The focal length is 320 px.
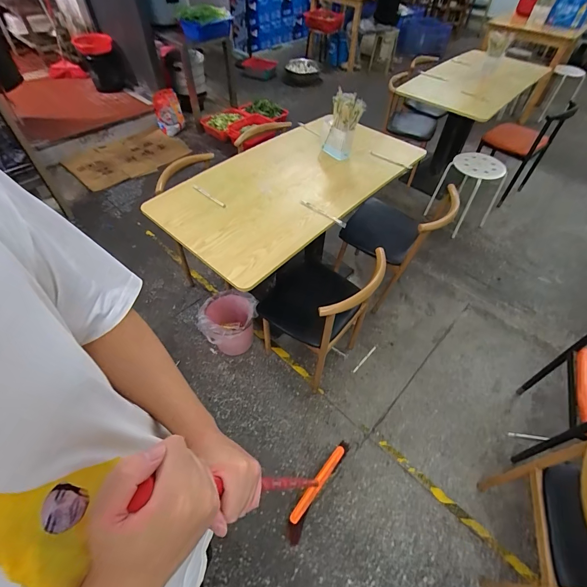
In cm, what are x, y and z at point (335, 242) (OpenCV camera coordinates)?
(25.0, -30.8, 194.1)

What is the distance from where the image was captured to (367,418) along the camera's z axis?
55.53 inches

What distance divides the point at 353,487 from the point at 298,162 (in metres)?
1.311

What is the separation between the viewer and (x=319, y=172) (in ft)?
4.467

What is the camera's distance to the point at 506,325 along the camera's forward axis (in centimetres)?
167.2

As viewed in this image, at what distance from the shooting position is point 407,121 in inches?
89.27

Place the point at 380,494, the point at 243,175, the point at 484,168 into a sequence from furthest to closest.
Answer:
the point at 484,168 → the point at 243,175 → the point at 380,494

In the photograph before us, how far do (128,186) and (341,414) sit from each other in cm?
223.4

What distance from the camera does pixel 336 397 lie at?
4.798 feet

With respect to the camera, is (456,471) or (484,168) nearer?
(456,471)

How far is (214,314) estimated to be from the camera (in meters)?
1.667

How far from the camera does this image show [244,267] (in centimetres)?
102.3

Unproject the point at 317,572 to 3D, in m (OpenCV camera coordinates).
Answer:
(0.081, 0.945, 1.092)

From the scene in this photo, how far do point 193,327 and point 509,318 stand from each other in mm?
1698

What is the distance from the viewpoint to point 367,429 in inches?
54.36

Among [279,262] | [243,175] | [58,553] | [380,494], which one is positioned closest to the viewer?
[58,553]

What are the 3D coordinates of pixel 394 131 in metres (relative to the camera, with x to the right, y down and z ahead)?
(0.722, -1.164, 2.312)

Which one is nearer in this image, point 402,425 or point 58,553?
point 58,553

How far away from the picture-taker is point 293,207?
1204mm

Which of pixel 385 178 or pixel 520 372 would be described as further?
pixel 520 372

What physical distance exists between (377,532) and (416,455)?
324 mm

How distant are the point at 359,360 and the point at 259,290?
64.1 cm

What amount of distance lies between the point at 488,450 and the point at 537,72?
1955mm
